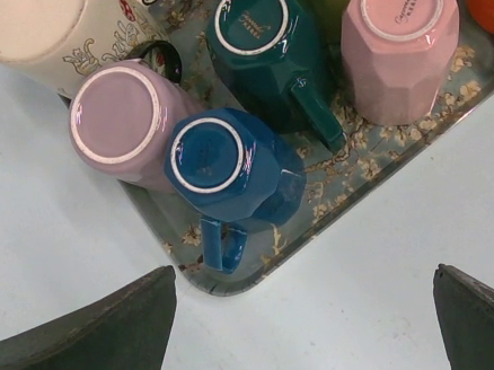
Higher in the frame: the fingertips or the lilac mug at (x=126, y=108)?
the lilac mug at (x=126, y=108)
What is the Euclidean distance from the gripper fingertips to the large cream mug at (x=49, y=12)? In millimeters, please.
about 284mm
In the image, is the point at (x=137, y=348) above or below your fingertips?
below
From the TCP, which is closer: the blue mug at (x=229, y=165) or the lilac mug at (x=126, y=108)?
the blue mug
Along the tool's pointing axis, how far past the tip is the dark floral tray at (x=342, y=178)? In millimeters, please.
about 180mm
